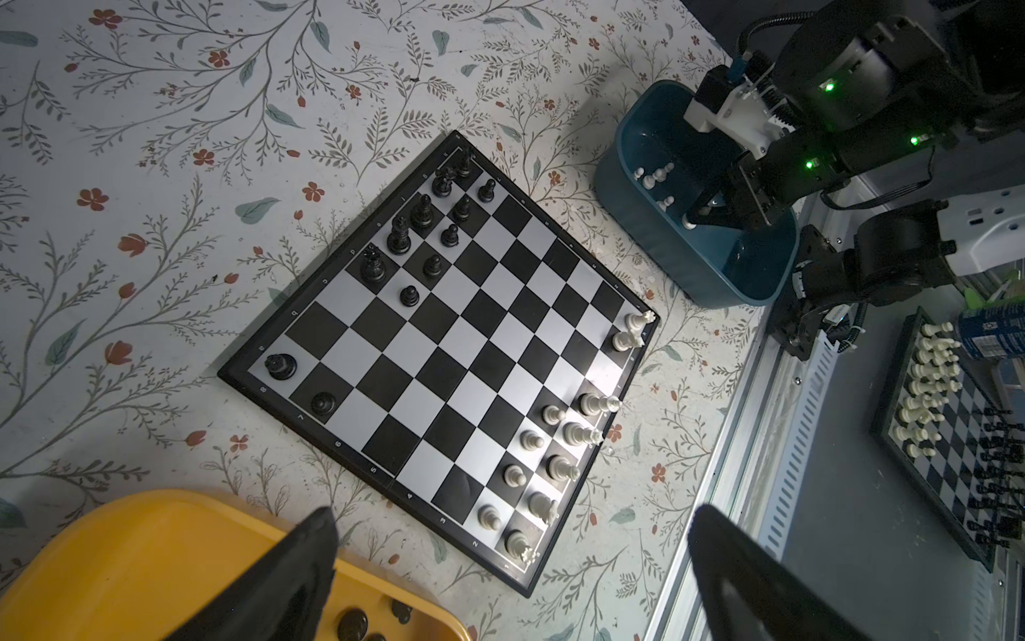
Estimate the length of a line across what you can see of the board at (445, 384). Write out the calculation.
True span: about 27.8 cm
Endpoints: (372, 486), (560, 227)
Span in the image = sqrt((560 - 372)^2 + (486 - 227)^2) = 320 px
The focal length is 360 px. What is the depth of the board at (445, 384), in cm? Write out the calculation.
Depth = focal length * true span / span in the image = 360 * 27.8 / 320 = 31.3 cm
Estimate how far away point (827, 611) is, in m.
0.06
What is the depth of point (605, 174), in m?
0.39
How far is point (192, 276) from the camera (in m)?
0.27
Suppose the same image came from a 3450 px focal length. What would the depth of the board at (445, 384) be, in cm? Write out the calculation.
Depth = focal length * true span / span in the image = 3450 * 27.8 / 320 = 299.7 cm
